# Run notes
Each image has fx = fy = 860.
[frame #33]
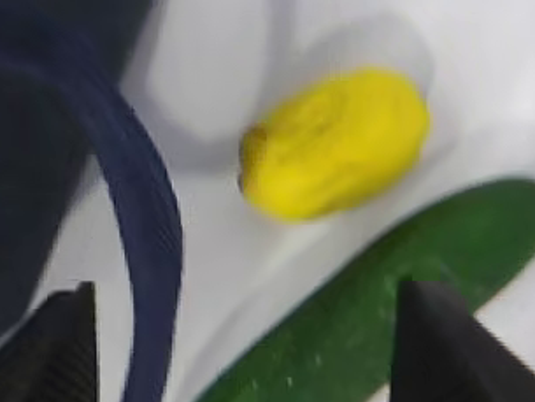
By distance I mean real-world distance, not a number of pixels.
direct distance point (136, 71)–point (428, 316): 267 mm
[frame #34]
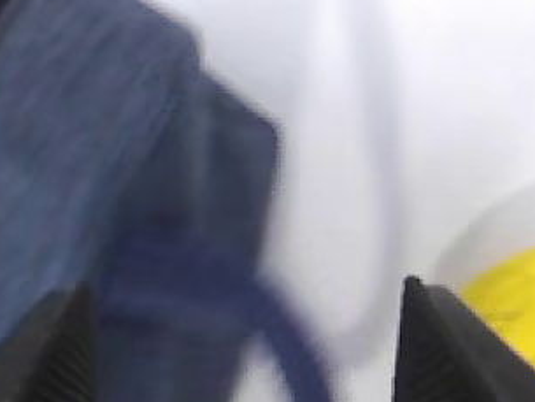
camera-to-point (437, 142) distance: 335 mm
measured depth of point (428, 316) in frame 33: 107 mm
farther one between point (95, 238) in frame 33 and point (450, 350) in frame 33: point (95, 238) in frame 33
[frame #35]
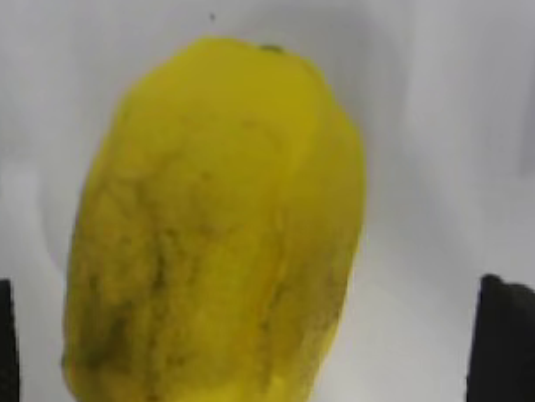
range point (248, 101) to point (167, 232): 22 mm
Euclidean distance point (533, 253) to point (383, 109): 37 mm
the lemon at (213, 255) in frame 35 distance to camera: 114 mm
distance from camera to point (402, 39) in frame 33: 347 mm
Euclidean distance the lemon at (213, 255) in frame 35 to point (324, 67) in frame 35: 53 mm
